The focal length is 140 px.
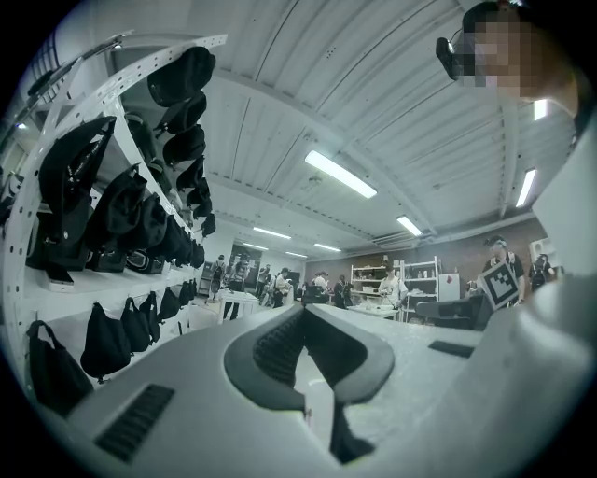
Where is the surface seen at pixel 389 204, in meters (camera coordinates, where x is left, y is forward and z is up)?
(-1.897, 2.643, 0.674)

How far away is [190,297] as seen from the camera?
122.4 centimetres

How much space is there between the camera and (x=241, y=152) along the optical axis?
1.90 meters

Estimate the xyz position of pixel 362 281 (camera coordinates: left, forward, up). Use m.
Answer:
(-2.157, 4.480, -1.541)

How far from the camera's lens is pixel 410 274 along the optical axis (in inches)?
128.88

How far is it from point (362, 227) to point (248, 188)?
3.21 metres

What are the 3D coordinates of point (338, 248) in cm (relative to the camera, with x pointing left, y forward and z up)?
(-142.4, 507.9, -44.6)

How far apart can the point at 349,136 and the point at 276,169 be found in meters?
1.26

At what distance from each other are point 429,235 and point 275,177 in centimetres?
423.0

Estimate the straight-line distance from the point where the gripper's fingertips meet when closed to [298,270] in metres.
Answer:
5.72

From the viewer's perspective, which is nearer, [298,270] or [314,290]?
[314,290]

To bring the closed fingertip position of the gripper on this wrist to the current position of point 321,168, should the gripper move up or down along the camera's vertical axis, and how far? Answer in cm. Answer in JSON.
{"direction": "up", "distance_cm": 88.9}

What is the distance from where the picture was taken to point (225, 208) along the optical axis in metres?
3.82

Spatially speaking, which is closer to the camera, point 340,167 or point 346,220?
point 340,167

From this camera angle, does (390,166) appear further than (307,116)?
Yes

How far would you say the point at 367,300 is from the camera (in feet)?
13.49

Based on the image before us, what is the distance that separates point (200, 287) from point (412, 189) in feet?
20.91

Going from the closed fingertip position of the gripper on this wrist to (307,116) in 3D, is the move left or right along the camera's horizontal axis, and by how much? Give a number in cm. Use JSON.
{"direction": "right", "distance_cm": 6.8}

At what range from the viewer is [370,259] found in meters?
4.59

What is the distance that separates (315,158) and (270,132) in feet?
2.34

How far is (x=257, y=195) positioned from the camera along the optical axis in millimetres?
2778

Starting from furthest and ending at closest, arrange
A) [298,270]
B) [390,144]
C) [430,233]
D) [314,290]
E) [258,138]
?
[298,270], [430,233], [314,290], [258,138], [390,144]

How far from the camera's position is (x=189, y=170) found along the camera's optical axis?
2.025 feet

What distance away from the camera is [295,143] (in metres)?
1.68

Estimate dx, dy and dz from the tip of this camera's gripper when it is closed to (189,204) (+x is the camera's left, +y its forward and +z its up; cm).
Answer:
(80.0, 74.2, 28.4)

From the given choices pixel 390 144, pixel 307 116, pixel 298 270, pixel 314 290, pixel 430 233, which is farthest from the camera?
pixel 298 270

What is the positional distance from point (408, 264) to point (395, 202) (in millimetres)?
2079
